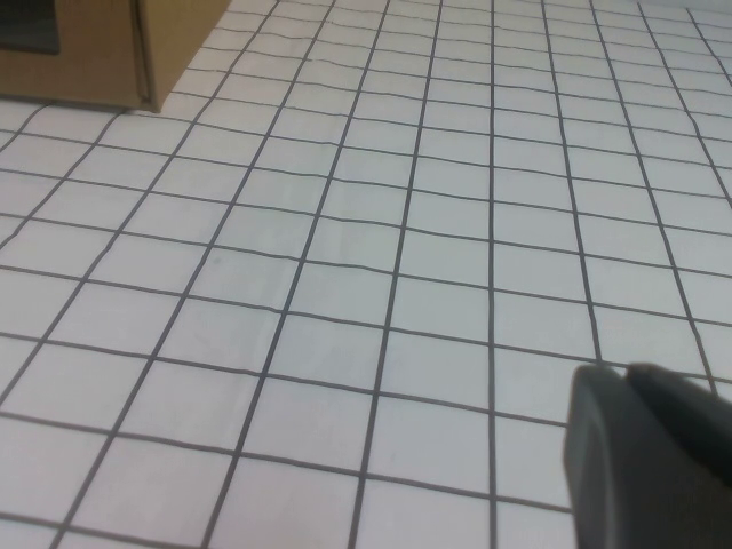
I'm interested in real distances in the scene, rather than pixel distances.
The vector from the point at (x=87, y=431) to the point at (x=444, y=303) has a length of 0.165 metres.
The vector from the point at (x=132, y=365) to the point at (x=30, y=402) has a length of 0.040 metres.
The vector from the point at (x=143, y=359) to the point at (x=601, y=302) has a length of 0.214 metres.
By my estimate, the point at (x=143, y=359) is 0.291 metres from the camera.
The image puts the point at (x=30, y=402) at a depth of 0.272 metres.
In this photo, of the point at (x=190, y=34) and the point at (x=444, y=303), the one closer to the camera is the point at (x=444, y=303).
